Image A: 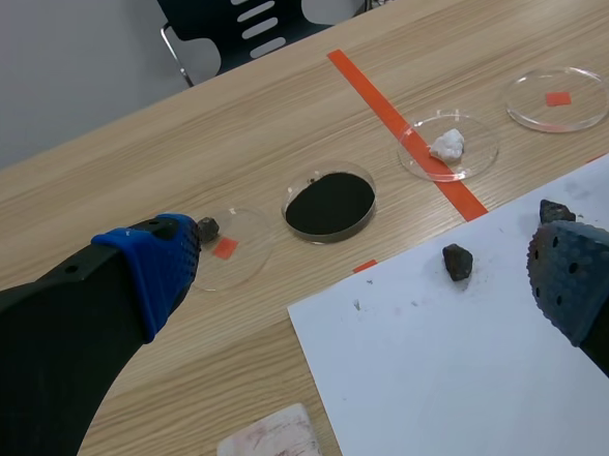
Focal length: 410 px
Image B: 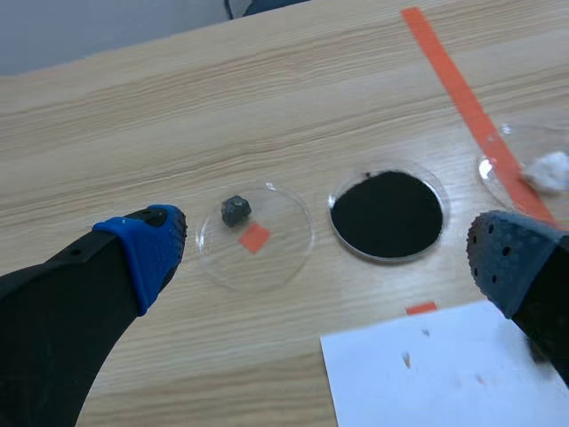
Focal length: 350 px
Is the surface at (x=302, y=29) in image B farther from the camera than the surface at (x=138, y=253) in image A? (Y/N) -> Y
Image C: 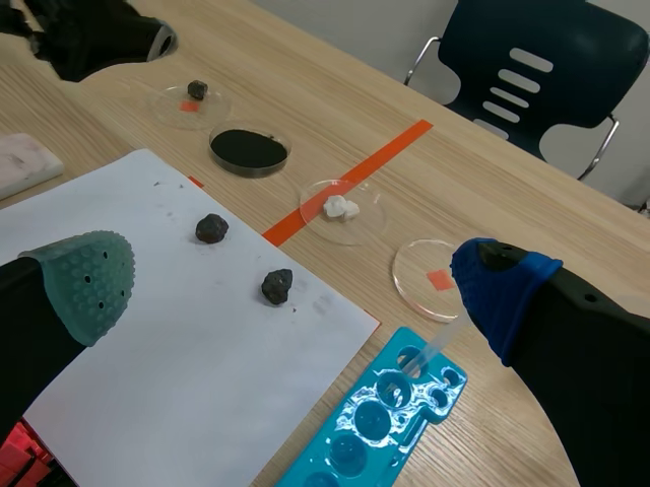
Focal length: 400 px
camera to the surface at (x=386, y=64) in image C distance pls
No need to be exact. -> about 1151 mm
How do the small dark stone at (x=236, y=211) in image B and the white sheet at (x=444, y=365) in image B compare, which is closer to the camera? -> the white sheet
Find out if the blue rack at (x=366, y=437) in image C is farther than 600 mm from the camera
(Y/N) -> N
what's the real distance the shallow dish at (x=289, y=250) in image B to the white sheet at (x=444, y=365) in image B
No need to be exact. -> about 130 mm
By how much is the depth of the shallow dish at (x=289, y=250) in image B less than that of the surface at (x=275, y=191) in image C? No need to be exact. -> 134 mm
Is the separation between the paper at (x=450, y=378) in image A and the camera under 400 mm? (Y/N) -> Y
